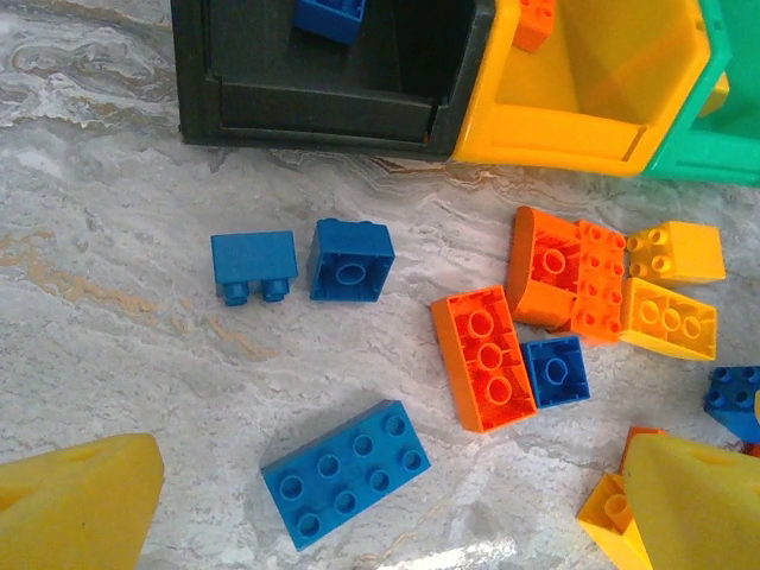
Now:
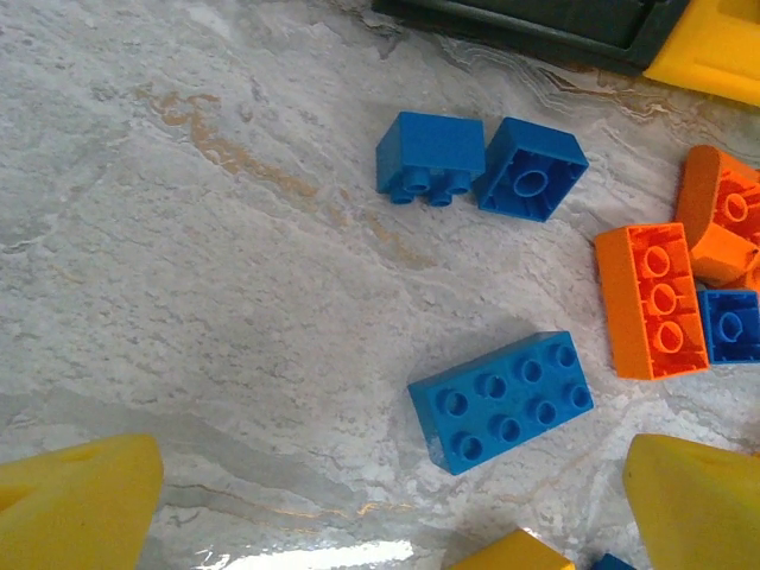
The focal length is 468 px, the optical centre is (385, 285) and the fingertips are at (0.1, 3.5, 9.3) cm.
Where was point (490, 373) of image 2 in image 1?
[323, 453]
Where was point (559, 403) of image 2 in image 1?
[394, 469]
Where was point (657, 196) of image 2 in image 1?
[492, 255]
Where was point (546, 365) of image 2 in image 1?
[378, 437]
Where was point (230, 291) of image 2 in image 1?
[79, 411]
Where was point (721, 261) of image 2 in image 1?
[546, 311]
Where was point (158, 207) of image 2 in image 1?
[1, 344]
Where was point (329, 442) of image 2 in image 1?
[187, 535]
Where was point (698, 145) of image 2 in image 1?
[522, 205]
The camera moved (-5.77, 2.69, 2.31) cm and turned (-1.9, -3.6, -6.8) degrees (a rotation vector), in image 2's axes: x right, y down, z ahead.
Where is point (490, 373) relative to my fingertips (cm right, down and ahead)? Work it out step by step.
Same point in image 1: (323, 453)
Lens distortion: small
With the camera's turn undone = (323, 453) rotated by (1.9, 3.6, 6.8) degrees = (335, 428)
Disparity in x = 335 - 490 = -155 px
Pixels from centre = 335 - 385 = -50 px
Depth = (focal length × move right - pixels from centre × move ahead) / disparity = (468 × (-5.77) - (-50) × 2.31) / (-155) = (-2700.36 - (-115.5)) / (-155) = -2584.86 / (-155) = 16.7 cm
Right of the camera = (x - centre x) × depth / focal length = (490 - 385) × 16.7 / 468 = 3.7 cm
Down from the camera = (y - centre y) × depth / focal length = (373 - 285) × 16.7 / 468 = 3.1 cm
Offset = (right, down, depth) - fingertips = (3.7, 3.1, 16.7) - (0.1, 3.5, 9.3) = (3.6, -0.4, 7.4) cm
Between the fingers? no
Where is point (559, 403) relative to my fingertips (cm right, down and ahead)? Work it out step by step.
Same point in image 1: (394, 469)
Lens distortion: small
With the camera's turn undone = (394, 469) rotated by (1.9, 3.6, 6.8) degrees = (402, 453)
Disparity in x = 402 - 559 = -157 px
Pixels from centre = 402 - 385 = 17 px
Depth = (focal length × move right - pixels from centre × move ahead) / disparity = (468 × (-5.77) - 17 × 2.31) / (-157) = (-2700.36 - 39.27) / (-157) = -2739.63 / (-157) = 17.4 cm
Right of the camera = (x - centre x) × depth / focal length = (559 - 385) × 17.4 / 468 = 6.5 cm
Down from the camera = (y - centre y) × depth / focal length = (403 - 285) × 17.4 / 468 = 4.4 cm
Offset = (right, down, depth) - fingertips = (6.5, 4.4, 17.4) - (0.1, 3.5, 9.3) = (6.4, 0.9, 8.1) cm
Between the fingers? no
